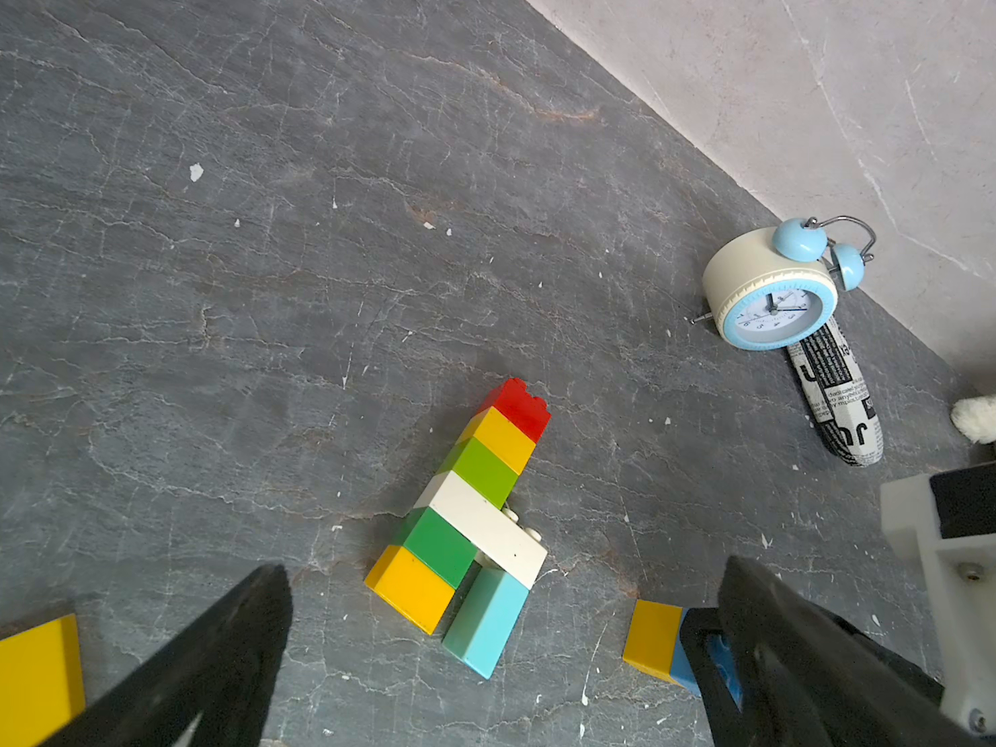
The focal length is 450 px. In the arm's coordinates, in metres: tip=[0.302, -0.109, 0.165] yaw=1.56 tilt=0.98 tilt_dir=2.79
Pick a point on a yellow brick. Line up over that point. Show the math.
Yellow brick: at (402, 581)
Where the gripper would land: (378, 577)
Gap right in the picture ≈ 0.010 m
Gap up in the picture ≈ -0.002 m
Picture right, in the arm's axes = (cos(yaw), sin(yaw)) = (cos(1.56), sin(1.56)) = (0.011, 1.000)
Picture up, in the arm's axes = (-sin(yaw), cos(yaw)) = (-1.000, 0.011)
Move = gap right × picture right + gap up × picture up = 0.010 × (0.011, 1.000) + (-0.002) × (-1.000, 0.011) = (0.002, 0.010) m
New position = tip + move = (0.302, -0.109) + (0.002, 0.010) = (0.304, -0.099) m
Distance to move = √(0.002² + 0.010²) = 0.010 m
Lined up before the move (within 0.02 m)? 0.010 < 0.02, so yes
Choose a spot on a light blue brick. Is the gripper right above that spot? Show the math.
Light blue brick: at (483, 623)
Where the gripper would land: (378, 577)
Gap right in the picture ≈ 0.049 m
Gap up in the picture ≈ -0.017 m
Picture right, in the arm's axes = (cos(yaw), sin(yaw)) = (cos(1.56), sin(1.56)) = (0.011, 1.000)
Picture up, in the arm's axes = (-sin(yaw), cos(yaw)) = (-1.000, 0.011)
Move = gap right × picture right + gap up × picture up = 0.049 × (0.011, 1.000) + (-0.017) × (-1.000, 0.011) = (0.018, 0.049) m
New position = tip + move = (0.302, -0.109) + (0.018, 0.049) = (0.320, -0.060) m
Distance to move = √(0.018² + 0.049²) = 0.052 m
Lined up (within 0.02 m)? 0.052 ≥ 0.02, so no
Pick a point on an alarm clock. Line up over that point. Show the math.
Alarm clock: at (770, 279)
Where the gripper would land: (378, 577)
Gap right in the picture ≈ 0.242 m
Gap up in the picture ≈ 0.176 m
Picture right, in the arm's axes = (cos(yaw), sin(yaw)) = (cos(1.56), sin(1.56)) = (0.011, 1.000)
Picture up, in the arm's axes = (-sin(yaw), cos(yaw)) = (-1.000, 0.011)
Move = gap right × picture right + gap up × picture up = 0.242 × (0.011, 1.000) + 0.176 × (-1.000, 0.011) = (-0.173, 0.244) m
New position = tip + move = (0.302, -0.109) + (-0.173, 0.244) = (0.129, 0.135) m
Distance to move = √((-0.173)² + 0.244²) = 0.299 m
Lined up before the move (within 0.02 m)? 0.299 ≥ 0.02, so no
